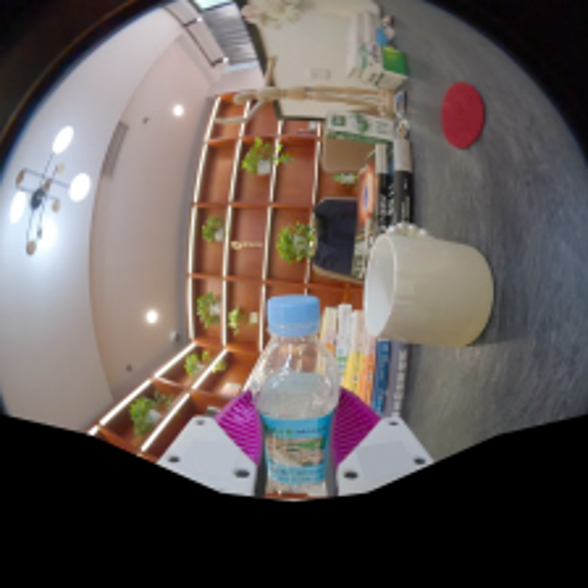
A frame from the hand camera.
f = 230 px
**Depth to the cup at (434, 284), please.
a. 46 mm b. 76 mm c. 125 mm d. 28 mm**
c.

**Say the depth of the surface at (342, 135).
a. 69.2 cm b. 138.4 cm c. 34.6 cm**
c.

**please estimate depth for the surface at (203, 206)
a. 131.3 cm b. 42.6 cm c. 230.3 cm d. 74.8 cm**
c.

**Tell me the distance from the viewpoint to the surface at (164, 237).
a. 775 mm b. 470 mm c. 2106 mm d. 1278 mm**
c.

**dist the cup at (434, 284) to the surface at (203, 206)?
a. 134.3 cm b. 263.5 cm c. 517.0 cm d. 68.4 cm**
b.

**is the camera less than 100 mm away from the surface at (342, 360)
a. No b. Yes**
a.

